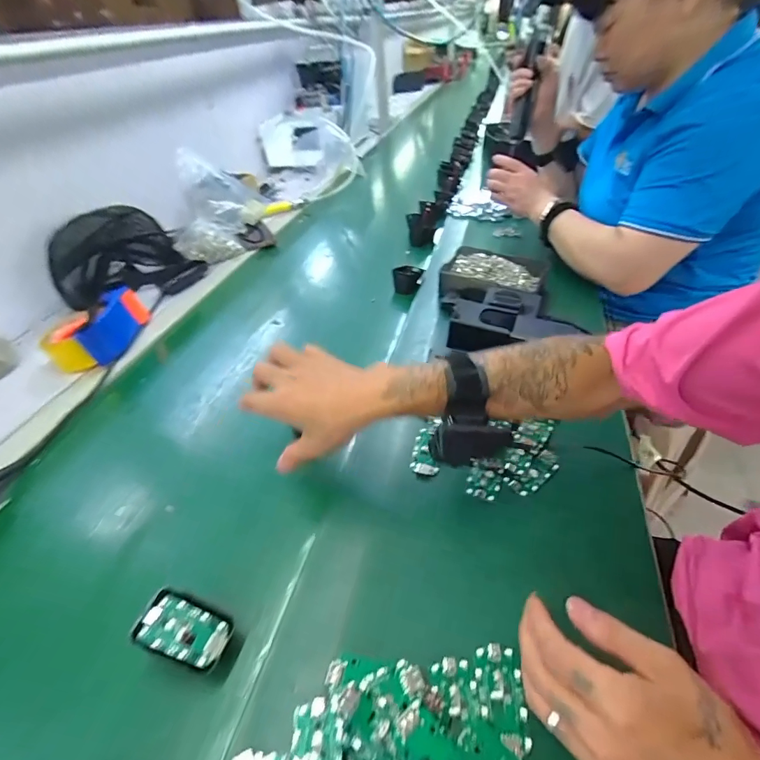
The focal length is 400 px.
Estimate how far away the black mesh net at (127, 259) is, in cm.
80.1
